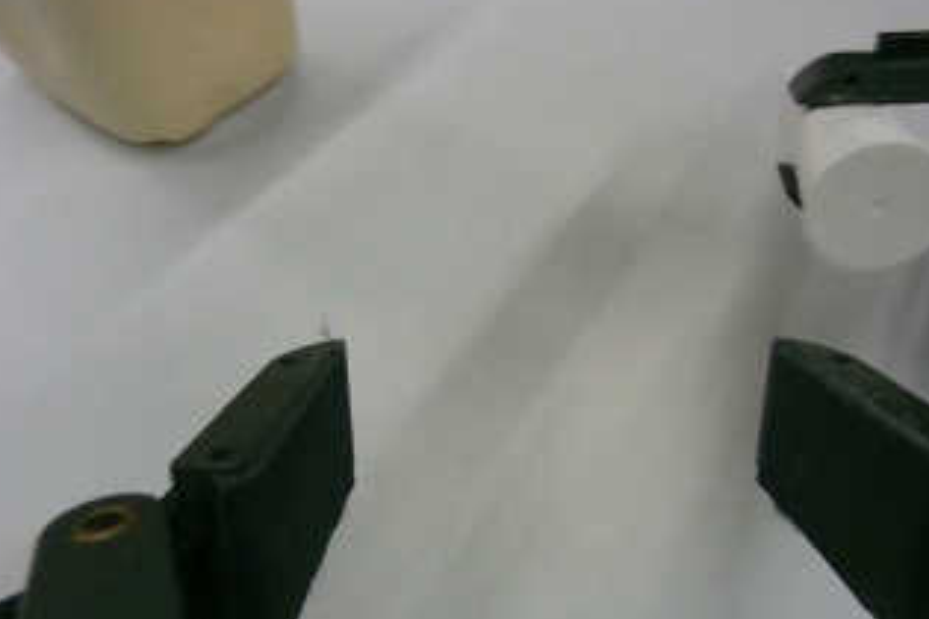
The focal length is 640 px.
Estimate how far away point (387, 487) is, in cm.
18.2
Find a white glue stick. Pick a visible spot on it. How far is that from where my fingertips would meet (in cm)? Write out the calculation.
Where the fingertips would meet: pixel (561, 378), depth ≈ 11.4 cm
White glue stick: pixel (877, 181), depth ≈ 14.5 cm
Forward = object depth - fingertip depth = 14.5 - 11.4 = 3.1 cm
Right of the fingertips ≈ 7.5 cm
Down from the fingertips ≈ -4.3 cm
Total distance = √(forward² + right² + down²) = √(3.1² + 7.5² + (-4.3)²) = 9.2 cm
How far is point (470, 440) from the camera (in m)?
0.193
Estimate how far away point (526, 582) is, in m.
0.175
